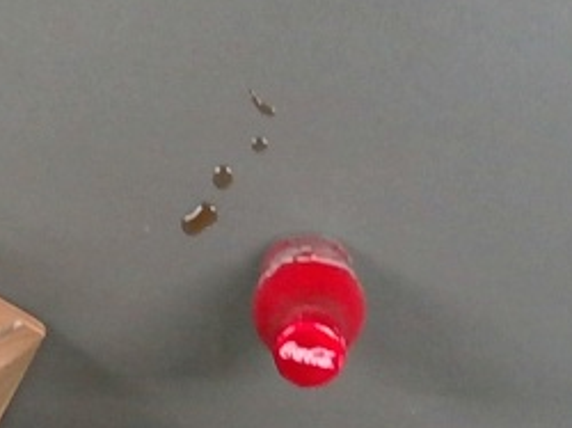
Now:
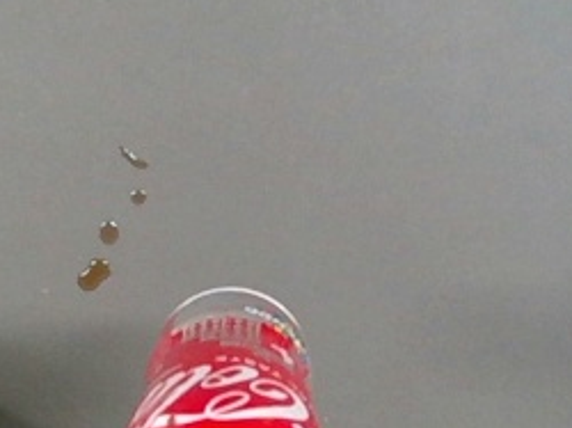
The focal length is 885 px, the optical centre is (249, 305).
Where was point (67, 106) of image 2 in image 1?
[204, 41]
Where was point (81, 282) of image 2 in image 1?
[184, 225]
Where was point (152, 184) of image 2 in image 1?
[275, 134]
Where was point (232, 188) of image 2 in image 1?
[356, 150]
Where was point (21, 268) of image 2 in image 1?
[127, 201]
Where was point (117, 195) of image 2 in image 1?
[238, 140]
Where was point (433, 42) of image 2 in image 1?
out of view
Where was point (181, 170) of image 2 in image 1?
[308, 123]
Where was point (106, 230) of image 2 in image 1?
[220, 174]
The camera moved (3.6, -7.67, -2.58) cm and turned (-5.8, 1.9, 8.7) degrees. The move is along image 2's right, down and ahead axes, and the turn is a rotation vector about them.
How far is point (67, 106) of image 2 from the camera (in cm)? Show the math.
In image 1: (204, 41)
Lens distortion: small
With the camera's turn undone = (204, 41) rotated by (5.8, -1.9, -8.7) degrees = (124, -48)
Shift in y = -48 - 106 = -154 px
Pixels from centre = -48 - 305 = -353 px
Depth = (focal length × move down - pixels from centre × move ahead) / shift = (885 × (-7.67) - (-353) × (-2.58)) / (-154) = (-6787.95 - 910.74) / (-154) = -7698.69 / (-154) = 50.0 cm
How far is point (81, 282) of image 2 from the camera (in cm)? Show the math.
In image 1: (184, 225)
Lens distortion: small
With the camera's turn undone = (184, 225) rotated by (5.8, -1.9, -8.7) degrees = (135, 147)
Shift in y = 147 - 282 = -135 px
Pixels from centre = 147 - 305 = -158 px
Depth = (focal length × move down - pixels from centre × move ahead) / shift = (885 × (-7.67) - (-158) × (-2.58)) / (-135) = (-6787.95 - 407.64) / (-135) = -7195.59 / (-135) = 53.3 cm
